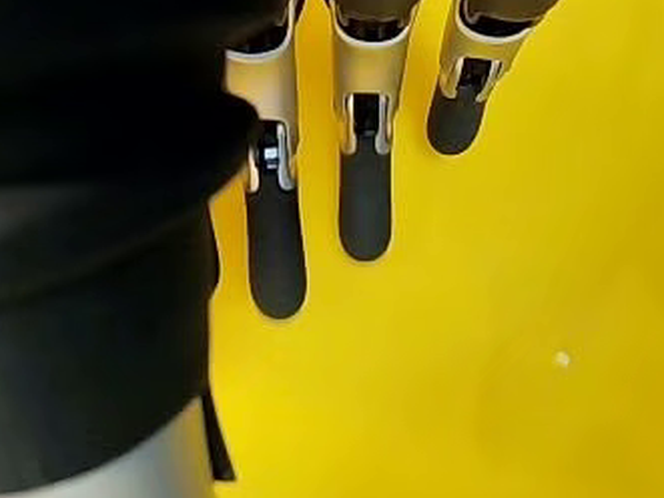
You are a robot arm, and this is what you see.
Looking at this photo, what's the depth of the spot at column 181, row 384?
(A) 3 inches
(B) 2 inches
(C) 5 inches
A

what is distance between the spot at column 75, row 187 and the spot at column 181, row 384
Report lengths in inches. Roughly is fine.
1 inch

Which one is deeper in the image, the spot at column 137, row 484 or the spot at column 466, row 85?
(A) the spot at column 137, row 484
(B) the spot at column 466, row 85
B

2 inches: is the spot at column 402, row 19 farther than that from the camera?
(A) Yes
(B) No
A

